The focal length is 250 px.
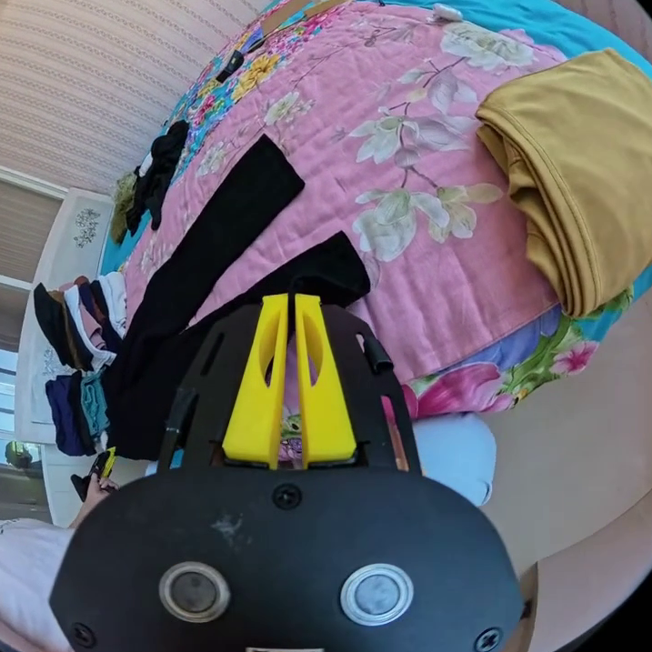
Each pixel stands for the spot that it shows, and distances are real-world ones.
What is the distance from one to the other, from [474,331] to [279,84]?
0.651 metres

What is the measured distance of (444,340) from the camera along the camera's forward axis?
22.5cm

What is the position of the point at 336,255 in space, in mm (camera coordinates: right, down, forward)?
(13, -77, 275)

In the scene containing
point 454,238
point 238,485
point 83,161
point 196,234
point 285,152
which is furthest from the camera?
point 83,161

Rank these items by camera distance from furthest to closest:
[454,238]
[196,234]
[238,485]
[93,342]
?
[93,342]
[196,234]
[454,238]
[238,485]

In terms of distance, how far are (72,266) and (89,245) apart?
220 mm

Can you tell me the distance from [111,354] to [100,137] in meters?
1.613

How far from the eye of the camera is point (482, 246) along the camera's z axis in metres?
0.202

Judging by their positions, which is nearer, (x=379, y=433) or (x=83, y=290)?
(x=379, y=433)

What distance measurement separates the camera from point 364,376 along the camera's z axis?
0.082 meters

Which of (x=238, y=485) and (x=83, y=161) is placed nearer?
(x=238, y=485)

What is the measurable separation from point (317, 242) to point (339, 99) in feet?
0.881

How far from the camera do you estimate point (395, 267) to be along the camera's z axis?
25.3cm

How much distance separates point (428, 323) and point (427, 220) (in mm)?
102

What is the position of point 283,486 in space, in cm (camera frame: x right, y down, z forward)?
(-0.8, 3.5, 5.0)

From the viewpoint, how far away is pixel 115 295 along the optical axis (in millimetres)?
758

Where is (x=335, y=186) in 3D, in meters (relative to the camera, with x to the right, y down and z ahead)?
(0.016, -0.181, 0.304)

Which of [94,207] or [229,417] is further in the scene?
[94,207]

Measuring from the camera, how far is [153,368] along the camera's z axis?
1.718 ft

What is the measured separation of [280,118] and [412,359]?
0.497 metres

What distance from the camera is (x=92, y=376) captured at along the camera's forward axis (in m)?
0.702

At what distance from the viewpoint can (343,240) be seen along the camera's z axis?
27.8 centimetres

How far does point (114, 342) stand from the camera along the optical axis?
27.87 inches
